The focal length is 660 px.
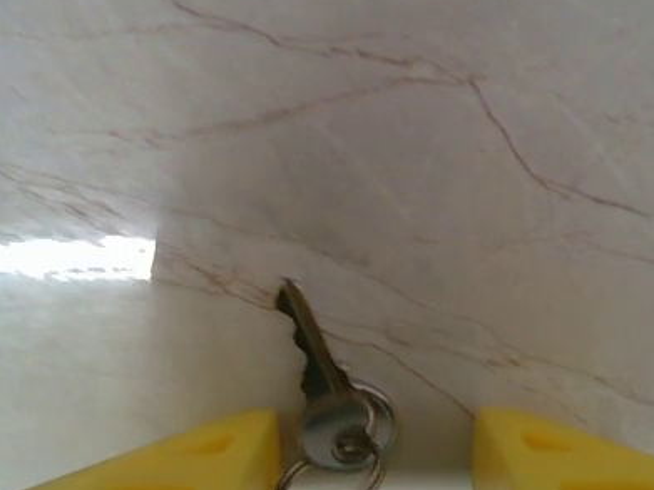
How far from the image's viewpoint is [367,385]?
0.302ft

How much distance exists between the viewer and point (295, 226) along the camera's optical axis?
0.08 meters

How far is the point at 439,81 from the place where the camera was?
0.07 meters

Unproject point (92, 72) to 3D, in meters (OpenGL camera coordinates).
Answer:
(-0.027, 0.020, -0.076)

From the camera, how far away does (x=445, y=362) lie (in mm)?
90

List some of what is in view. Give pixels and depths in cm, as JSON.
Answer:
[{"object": "key", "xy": [310, 362], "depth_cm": 9.1}, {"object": "tabletop", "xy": [541, 10], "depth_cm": 6.9}]

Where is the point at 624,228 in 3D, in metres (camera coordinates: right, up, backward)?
(0.037, 0.002, -0.080)

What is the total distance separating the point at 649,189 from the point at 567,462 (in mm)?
33

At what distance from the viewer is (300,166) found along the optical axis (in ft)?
0.26

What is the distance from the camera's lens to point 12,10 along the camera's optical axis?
0.07 m

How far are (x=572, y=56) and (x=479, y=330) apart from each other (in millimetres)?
37

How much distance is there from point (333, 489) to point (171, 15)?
2.75 inches

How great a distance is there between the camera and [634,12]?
0.07 m

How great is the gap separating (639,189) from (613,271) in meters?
0.01

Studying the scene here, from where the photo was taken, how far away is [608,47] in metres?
0.07
